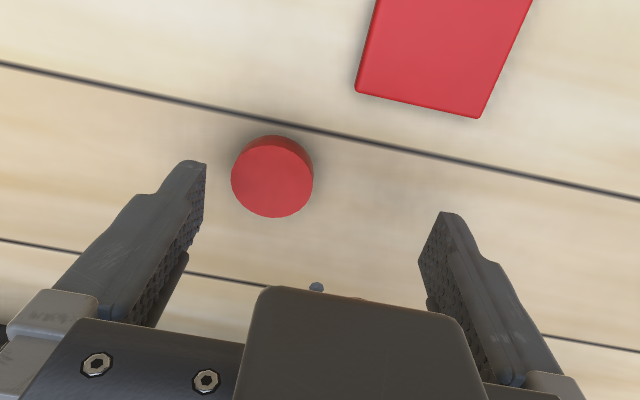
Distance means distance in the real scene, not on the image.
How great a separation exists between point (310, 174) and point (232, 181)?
34 mm

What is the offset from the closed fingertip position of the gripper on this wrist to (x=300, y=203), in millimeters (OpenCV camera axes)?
(-8, -5, 12)

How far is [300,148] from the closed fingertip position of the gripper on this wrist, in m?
0.031

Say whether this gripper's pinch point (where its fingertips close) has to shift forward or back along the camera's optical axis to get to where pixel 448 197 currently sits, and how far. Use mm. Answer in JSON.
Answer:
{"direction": "forward", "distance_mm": 29}

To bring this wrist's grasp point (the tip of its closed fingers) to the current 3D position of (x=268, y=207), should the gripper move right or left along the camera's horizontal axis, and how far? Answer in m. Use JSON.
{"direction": "left", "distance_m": 0.023}

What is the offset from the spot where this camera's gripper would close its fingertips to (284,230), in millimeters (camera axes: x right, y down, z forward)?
(-19, 10, 42)

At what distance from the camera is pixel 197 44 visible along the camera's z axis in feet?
0.504

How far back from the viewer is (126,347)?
0.213 feet

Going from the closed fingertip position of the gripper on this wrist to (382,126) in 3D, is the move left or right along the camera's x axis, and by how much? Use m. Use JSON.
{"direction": "right", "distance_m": 0.028}

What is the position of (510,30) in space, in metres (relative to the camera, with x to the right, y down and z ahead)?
(0.071, -0.063, 0.141)

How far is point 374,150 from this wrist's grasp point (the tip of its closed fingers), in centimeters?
4.3

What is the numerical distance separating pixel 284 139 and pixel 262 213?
3.6 cm

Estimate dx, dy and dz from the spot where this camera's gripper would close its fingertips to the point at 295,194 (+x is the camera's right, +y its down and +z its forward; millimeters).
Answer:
(-11, -9, 9)

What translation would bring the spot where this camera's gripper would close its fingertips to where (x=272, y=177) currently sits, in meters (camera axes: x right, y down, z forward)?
(-0.020, -0.016, 0.005)

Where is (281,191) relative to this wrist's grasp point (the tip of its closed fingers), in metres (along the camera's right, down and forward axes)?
(-0.017, -0.010, 0.009)

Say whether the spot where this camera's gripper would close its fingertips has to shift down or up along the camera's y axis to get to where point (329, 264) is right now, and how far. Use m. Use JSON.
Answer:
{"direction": "down", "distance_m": 0.030}

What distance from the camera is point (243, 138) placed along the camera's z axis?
174 millimetres

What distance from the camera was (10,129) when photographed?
175mm

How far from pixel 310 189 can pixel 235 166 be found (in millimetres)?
34

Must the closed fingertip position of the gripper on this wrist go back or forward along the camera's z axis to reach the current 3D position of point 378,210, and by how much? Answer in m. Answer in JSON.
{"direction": "forward", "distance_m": 0.034}
